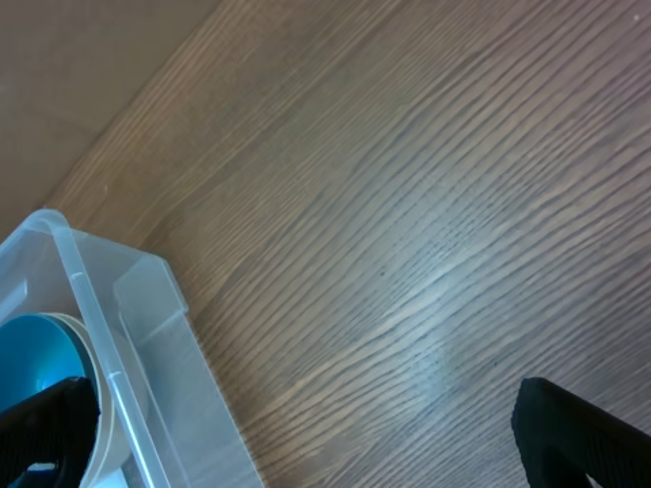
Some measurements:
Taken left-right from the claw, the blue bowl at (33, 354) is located 26.5 cm to the left.
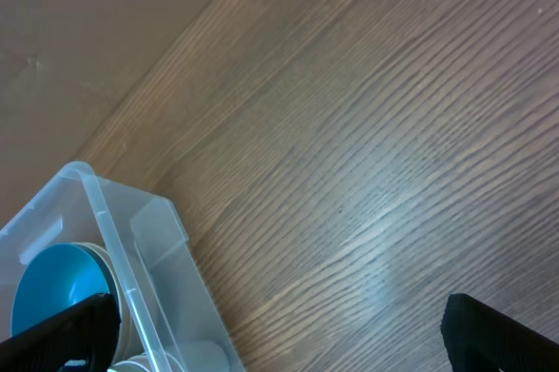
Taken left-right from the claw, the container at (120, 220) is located 15.8 cm to the left.
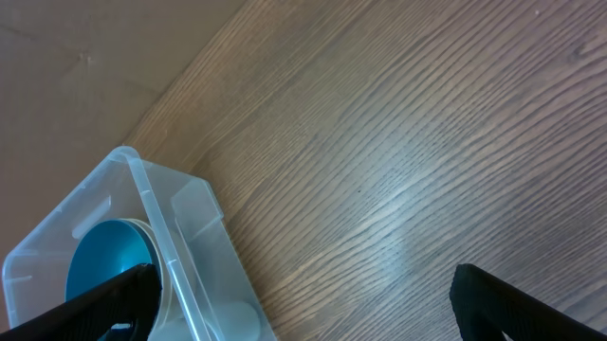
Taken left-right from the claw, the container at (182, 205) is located 17.6 cm to the left.
